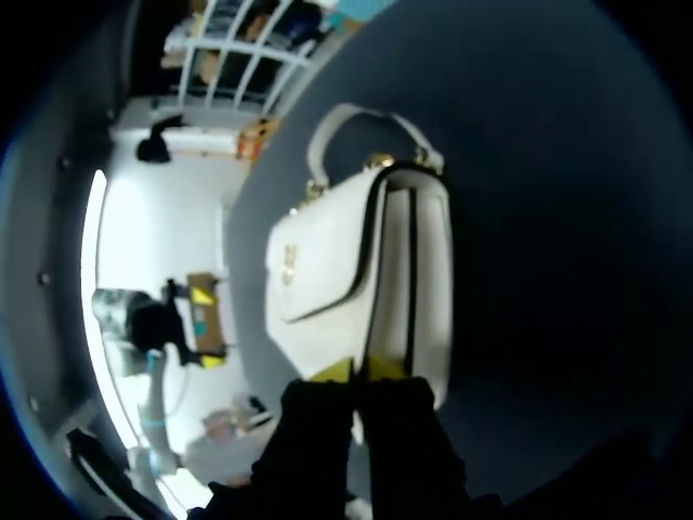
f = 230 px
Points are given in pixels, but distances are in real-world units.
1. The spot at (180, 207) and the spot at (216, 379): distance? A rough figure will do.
Approx. 2.0 m.
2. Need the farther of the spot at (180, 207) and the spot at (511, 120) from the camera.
The spot at (180, 207).
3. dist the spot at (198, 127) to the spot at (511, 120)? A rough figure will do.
Approx. 3.6 m.
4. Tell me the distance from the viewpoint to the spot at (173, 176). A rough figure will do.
Approx. 1.9 m.
